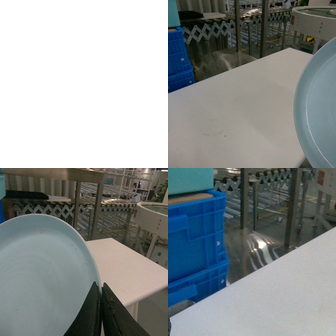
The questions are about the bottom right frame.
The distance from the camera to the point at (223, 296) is 516mm.
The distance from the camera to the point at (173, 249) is 455mm.
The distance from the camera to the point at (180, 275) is 486mm.
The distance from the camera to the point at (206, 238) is 501mm.
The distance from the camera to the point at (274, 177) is 2117mm.
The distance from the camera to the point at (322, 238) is 821mm.
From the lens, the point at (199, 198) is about 490mm away.
